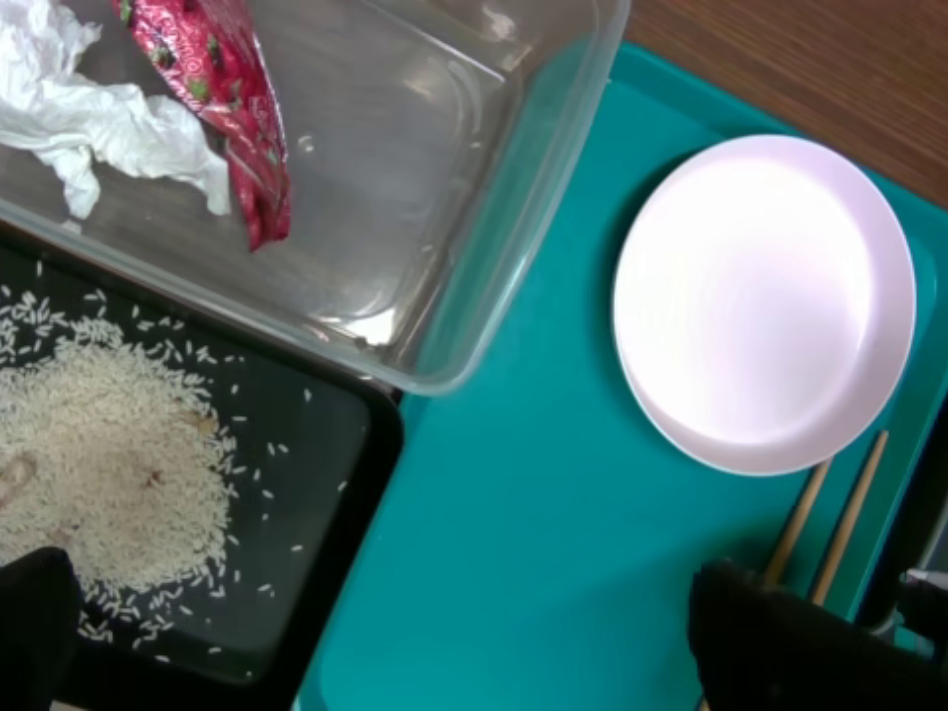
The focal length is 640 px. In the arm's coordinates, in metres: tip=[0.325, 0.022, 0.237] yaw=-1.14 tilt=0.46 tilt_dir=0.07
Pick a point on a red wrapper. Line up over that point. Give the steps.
Red wrapper: pixel (194, 32)
Where the gripper would land: (307, 407)
Error right in the image ≈ -0.053 m
Error up in the image ≈ 0.171 m
Image right, in the arm's axes = (cos(yaw), sin(yaw)) = (cos(-1.14), sin(-1.14)) = (0.418, -0.909)
Image up, in the arm's axes = (-sin(yaw), cos(yaw)) = (0.909, 0.418)
Move = error right * image right + error up * image up = -0.053 * (0.418, -0.909) + 0.171 * (0.909, 0.418) = (0.133, 0.120) m
Goal = tip + move = (0.325, 0.022) + (0.133, 0.120) = (0.458, 0.142) m
Distance to move = sqrt(0.133^2 + 0.120^2) = 0.179 m
Lined up before the move (within 0.02 m)? 0.179 >= 0.02, so no
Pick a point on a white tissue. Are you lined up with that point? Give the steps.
White tissue: pixel (62, 117)
Where the gripper would land: (307, 407)
Error right in the image ≈ -0.107 m
Error up in the image ≈ 0.128 m
Image right, in the arm's axes = (cos(yaw), sin(yaw)) = (cos(-1.14), sin(-1.14)) = (0.418, -0.909)
Image up, in the arm's axes = (-sin(yaw), cos(yaw)) = (0.909, 0.418)
Move = error right * image right + error up * image up = -0.107 * (0.418, -0.909) + 0.128 * (0.909, 0.418) = (0.072, 0.151) m
Goal = tip + move = (0.325, 0.022) + (0.072, 0.151) = (0.397, 0.173) m
Distance to move = sqrt(0.072^2 + 0.151^2) = 0.167 m
Lined up (within 0.02 m)? 0.167 >= 0.02, so no
